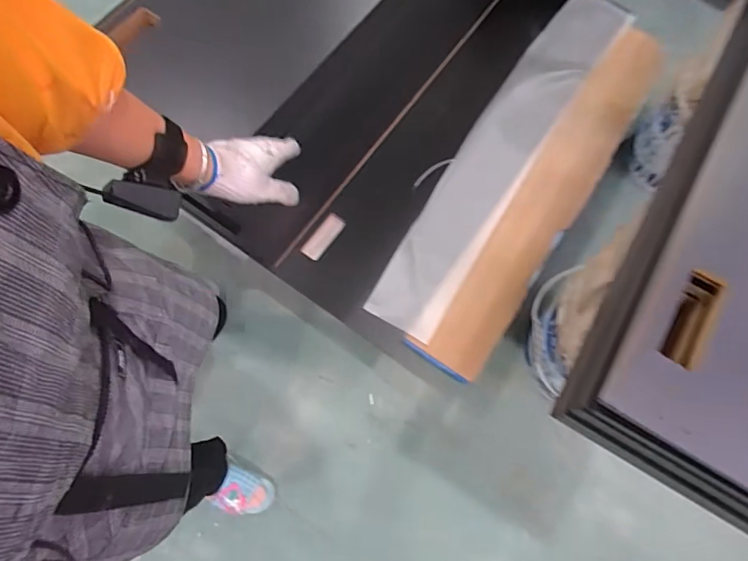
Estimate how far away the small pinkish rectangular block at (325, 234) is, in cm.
124.5
